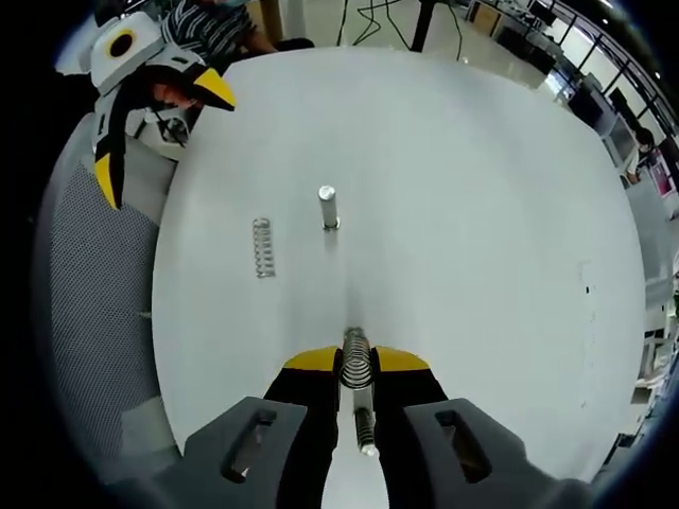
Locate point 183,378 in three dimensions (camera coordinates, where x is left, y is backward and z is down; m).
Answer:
(0.169, -0.155, 0.130)

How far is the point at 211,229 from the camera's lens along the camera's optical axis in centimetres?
19.8

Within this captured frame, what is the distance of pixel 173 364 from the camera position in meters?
0.16

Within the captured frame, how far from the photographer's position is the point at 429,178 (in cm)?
21.7

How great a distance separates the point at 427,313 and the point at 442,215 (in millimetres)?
96

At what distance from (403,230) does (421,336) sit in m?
0.10

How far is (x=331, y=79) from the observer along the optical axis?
0.27 meters

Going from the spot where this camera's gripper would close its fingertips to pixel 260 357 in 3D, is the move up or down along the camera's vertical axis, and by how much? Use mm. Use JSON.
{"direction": "down", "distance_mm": 30}

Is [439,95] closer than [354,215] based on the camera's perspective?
No

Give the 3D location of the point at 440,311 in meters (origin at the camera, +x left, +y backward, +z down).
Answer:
(-0.082, -0.181, 0.053)

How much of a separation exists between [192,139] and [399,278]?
327mm

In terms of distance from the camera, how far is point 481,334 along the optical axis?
17.5cm

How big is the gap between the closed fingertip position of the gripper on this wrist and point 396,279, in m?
0.08

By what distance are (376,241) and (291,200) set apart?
8.9 centimetres

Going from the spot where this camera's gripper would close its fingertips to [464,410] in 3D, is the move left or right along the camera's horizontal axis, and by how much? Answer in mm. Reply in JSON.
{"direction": "right", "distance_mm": 32}

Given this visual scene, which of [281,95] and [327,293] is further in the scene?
[281,95]

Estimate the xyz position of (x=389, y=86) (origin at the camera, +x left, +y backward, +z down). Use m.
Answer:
(-0.062, -0.262, -0.244)

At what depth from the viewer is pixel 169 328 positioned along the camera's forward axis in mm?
169

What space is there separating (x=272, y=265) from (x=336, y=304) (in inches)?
2.59

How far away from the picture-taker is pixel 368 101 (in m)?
0.25

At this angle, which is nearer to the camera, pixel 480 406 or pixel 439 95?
pixel 480 406

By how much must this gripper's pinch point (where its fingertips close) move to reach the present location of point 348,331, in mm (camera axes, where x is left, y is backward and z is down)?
(4, -46, 2)

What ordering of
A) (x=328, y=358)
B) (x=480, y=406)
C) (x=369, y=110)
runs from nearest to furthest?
(x=328, y=358) → (x=480, y=406) → (x=369, y=110)

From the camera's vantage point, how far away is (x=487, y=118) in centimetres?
25.6

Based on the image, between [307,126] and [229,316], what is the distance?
0.728ft

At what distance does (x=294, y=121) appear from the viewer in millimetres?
237

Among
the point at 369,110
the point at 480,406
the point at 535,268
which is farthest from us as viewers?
the point at 369,110
